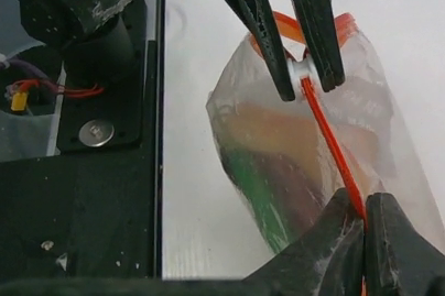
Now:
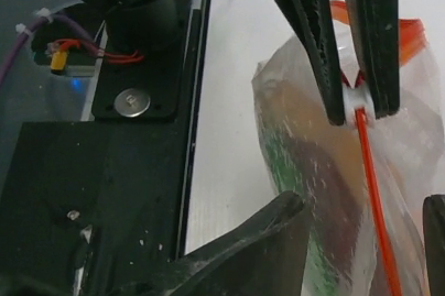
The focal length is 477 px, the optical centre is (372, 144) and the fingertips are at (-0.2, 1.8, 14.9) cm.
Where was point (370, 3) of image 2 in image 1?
out of view
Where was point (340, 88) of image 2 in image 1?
[285, 62]
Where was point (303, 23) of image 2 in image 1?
out of view
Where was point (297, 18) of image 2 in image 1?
out of view
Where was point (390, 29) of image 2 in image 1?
out of view
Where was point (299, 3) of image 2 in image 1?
out of view
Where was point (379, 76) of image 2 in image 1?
[318, 44]
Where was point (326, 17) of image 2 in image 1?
out of view
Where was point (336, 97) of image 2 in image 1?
[281, 69]
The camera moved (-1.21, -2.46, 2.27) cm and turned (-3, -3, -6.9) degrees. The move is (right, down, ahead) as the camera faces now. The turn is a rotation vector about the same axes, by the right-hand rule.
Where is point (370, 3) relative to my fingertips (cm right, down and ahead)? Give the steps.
Match in image 1: out of view, so can't triangulate
Estimated depth ≈ 13.3 cm
Right of the camera = (x - centre x) * depth / focal length = (370 - 372) * 13.3 / 477 = -0.1 cm
Down from the camera = (y - centre y) * depth / focal length = (3 - 144) * 13.3 / 477 = -3.9 cm
From the fingertips = (right, down, depth) - fingertips = (-0.1, -3.9, 13.3) - (-0.2, 1.8, 14.9) = (0.1, -5.7, -1.6) cm
Between the fingers? no
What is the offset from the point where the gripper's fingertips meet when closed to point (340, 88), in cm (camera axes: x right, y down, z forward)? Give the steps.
Match in image 1: (285, 62)
Lens distortion: small
Corrected for the turn = (285, 62) rotated by (3, 3, 6.9) degrees = (322, 28)
Shift in y = 28 - 88 = -60 px
Pixels from centre = 28 - 144 = -116 px
Depth = (focal length * move down - pixels from centre * move ahead) / shift = (477 * (-2.46) - (-116) * 2.27) / (-60) = (-1173.42 - (-263.32)) / (-60) = -910.1 / (-60) = 15.2 cm
Right of the camera = (x - centre x) * depth / focal length = (340 - 372) * 15.2 / 477 = -1.0 cm
Down from the camera = (y - centre y) * depth / focal length = (88 - 144) * 15.2 / 477 = -1.8 cm
From the fingertips = (right, down, depth) - fingertips = (-1.0, -1.8, 15.2) - (-0.2, 1.8, 14.9) = (-0.8, -3.6, 0.3) cm
Between the fingers? no
